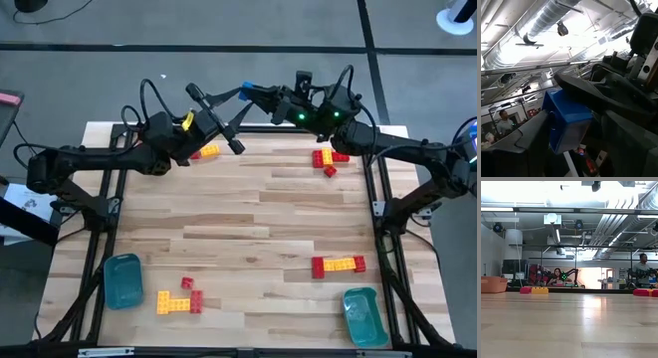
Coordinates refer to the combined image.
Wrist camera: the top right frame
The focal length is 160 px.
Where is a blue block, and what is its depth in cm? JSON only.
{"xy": [567, 120], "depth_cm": 9.0}
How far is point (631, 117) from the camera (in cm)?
11.7
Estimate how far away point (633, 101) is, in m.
0.131
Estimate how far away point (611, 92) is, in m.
0.134
